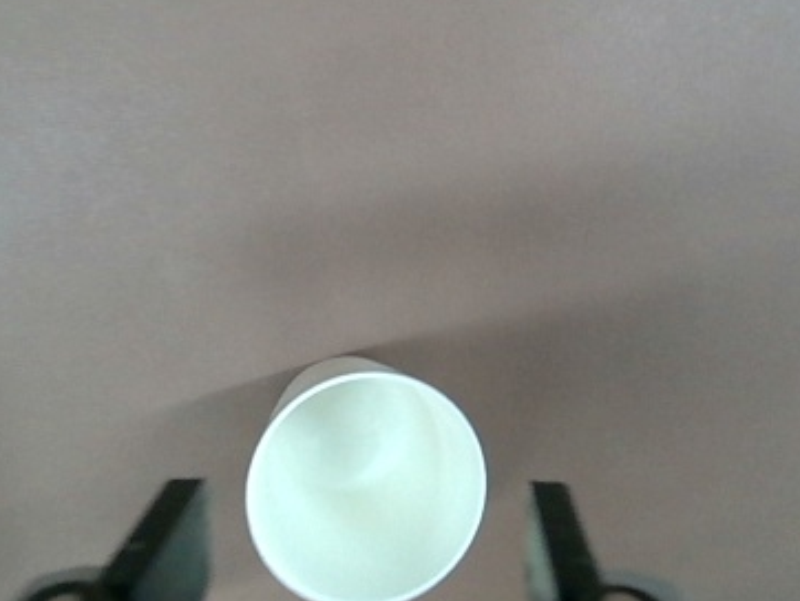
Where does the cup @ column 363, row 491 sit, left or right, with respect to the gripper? left
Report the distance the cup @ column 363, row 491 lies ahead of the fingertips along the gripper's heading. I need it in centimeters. 17.0
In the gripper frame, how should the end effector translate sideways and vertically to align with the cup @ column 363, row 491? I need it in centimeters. left: 1.2, down: 5.8
